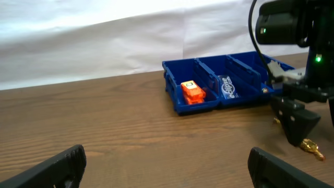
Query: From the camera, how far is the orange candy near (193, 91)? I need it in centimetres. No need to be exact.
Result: 40 cm.
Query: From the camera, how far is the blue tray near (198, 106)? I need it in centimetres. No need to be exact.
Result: 38 cm.
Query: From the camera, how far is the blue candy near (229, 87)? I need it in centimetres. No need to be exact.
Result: 42 cm.
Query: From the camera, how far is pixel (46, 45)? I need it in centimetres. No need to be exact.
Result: 52 cm.
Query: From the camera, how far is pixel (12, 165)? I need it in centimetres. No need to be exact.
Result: 30 cm.
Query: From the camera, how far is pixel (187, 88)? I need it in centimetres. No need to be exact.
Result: 41 cm.
